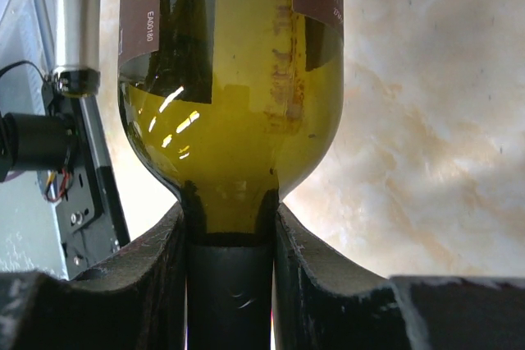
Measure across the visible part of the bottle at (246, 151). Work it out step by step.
Actual size ≈ 5.7 cm
Edges: (135, 151), (326, 151)
Size in the image = 326 − 135 = 191 px
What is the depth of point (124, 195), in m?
0.34
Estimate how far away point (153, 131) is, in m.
0.10
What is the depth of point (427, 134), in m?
0.17
